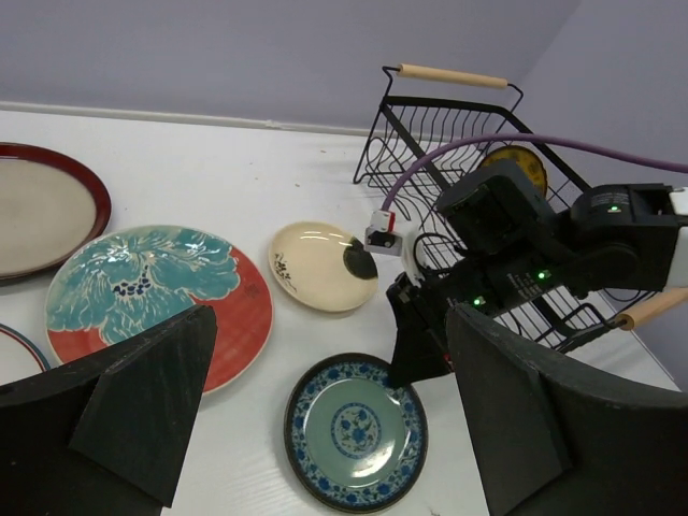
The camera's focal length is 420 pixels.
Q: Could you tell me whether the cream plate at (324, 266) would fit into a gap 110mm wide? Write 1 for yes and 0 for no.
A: 0
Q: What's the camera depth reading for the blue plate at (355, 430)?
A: ~434mm
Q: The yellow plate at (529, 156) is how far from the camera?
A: ~698mm
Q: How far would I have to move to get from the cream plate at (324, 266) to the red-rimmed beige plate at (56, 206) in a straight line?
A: ~320mm
